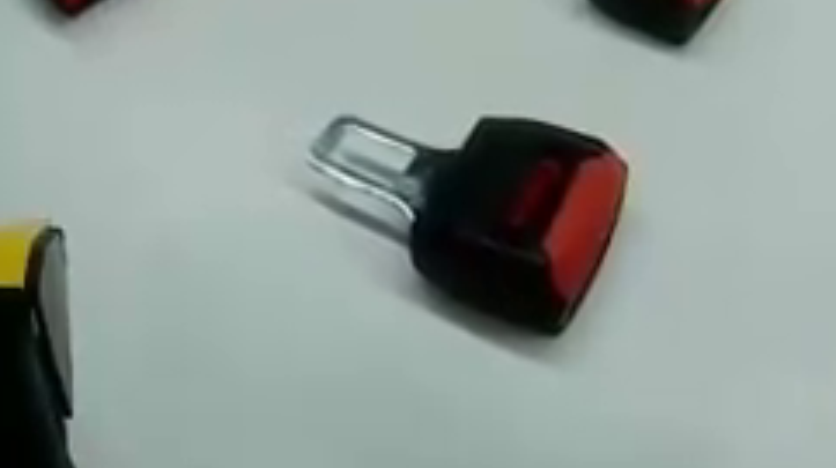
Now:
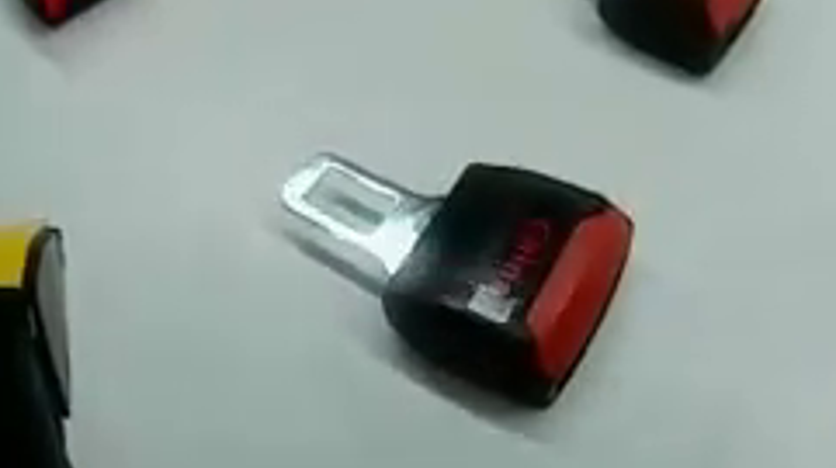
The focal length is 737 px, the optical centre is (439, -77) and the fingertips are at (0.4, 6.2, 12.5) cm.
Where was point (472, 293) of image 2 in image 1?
[490, 228]
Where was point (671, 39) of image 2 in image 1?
[651, 12]
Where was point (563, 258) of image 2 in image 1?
[571, 194]
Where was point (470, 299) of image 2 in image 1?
[488, 234]
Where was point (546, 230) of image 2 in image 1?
[555, 169]
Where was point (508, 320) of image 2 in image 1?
[524, 248]
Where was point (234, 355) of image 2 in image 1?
[267, 301]
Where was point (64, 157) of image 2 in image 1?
[90, 135]
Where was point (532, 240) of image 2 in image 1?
[543, 178]
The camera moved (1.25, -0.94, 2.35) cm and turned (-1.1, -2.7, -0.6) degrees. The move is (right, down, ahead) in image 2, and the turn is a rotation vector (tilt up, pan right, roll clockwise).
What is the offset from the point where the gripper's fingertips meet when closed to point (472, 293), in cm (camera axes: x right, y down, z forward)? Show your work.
Same point in image 1: (490, 228)
Lens distortion: too large to triangulate
Depth: about 14.5 cm
Right of the camera: about 0.7 cm
Down from the camera: about 8.0 cm
Offset = (right, down, depth) - fingertips = (0.7, 8.0, 14.5) - (0.4, 6.2, 12.5) = (0.3, 1.8, 2.0) cm
If I closed now, would that point be between the fingertips? no
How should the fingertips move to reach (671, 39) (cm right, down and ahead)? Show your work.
Same point in image 1: (651, 12)
Lens distortion: small
Without the rotation = (651, 12) rotated by (1.1, 2.7, 0.6) degrees = (688, 1)
Disparity in y = 1 - 39 = -38 px
Pixels from centre = 1 - (-77) = 78 px
Depth = (focal length * move down - pixels from centre * move ahead) / disparity = (737 * (-0.94) - 78 * 2.35) / (-38) = (-692.78 - 183.3) / (-38) = -876.08 / (-38) = 23.1 cm
Right of the camera: about 7.6 cm
Down from the camera: about 3.8 cm
Offset = (right, down, depth) - fingertips = (7.6, 3.8, 23.1) - (0.4, 6.2, 12.5) = (7.2, -2.4, 10.6) cm
If I closed now, would that point be between the fingertips? no
